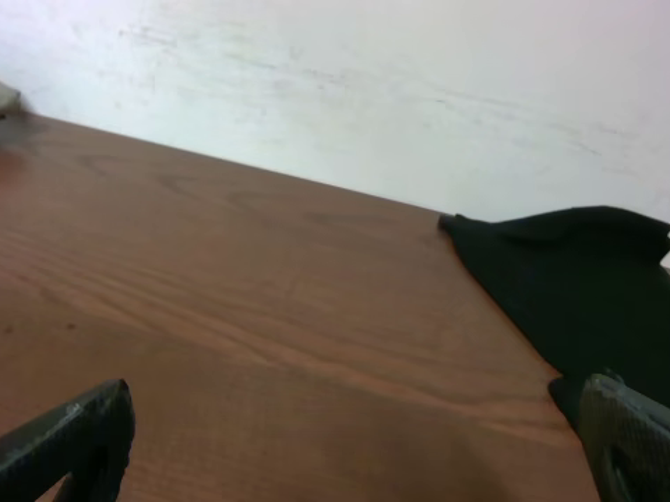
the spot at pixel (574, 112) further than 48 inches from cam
No.
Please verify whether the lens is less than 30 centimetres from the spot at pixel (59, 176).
No.
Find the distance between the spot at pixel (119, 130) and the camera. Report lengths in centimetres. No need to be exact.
I'd say 68 centimetres.
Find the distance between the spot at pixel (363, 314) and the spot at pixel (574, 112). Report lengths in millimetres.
Approximately 357 millimetres.
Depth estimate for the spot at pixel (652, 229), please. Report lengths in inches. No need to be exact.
Depth: 22 inches.
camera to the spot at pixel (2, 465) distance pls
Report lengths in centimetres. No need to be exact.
Close to 6 centimetres.
